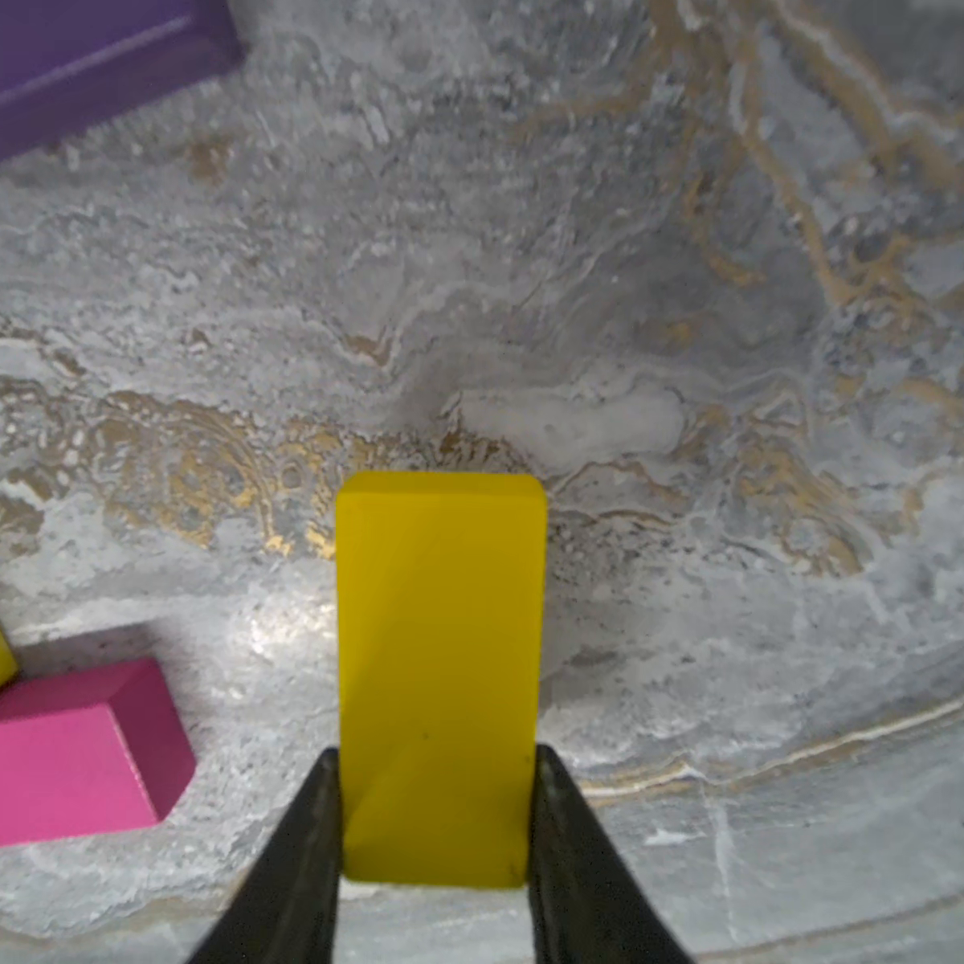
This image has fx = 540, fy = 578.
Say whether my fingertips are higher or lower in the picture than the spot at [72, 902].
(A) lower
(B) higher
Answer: B
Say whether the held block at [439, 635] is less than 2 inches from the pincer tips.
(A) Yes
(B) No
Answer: A
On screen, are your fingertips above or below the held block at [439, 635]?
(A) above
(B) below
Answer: B
